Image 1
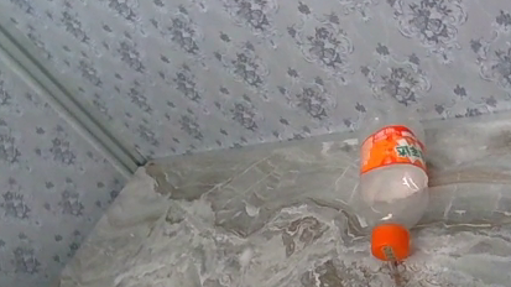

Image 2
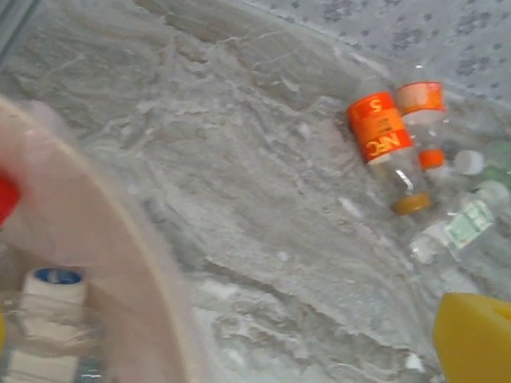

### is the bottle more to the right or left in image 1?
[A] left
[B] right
B

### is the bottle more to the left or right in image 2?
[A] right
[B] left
A

